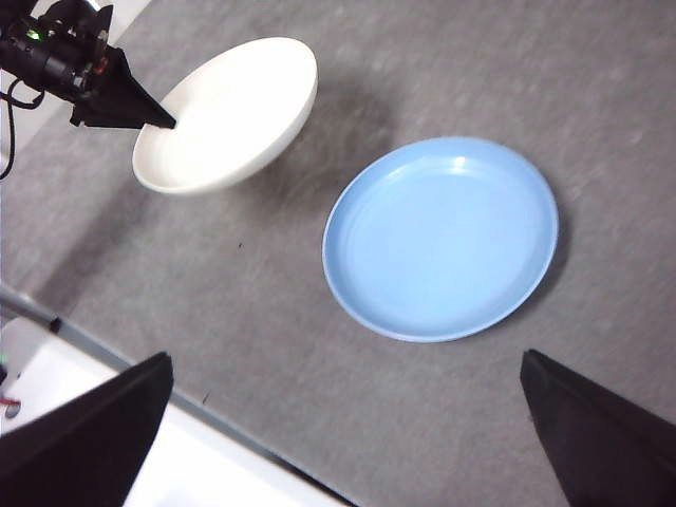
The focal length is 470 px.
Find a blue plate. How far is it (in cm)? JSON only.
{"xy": [440, 238], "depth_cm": 42.3}
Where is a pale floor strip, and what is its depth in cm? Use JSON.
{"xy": [58, 375], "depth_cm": 49.8}
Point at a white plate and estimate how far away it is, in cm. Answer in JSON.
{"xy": [228, 113], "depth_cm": 47.9}
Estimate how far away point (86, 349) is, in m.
0.508
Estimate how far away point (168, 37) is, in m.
0.764
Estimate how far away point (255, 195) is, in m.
0.530
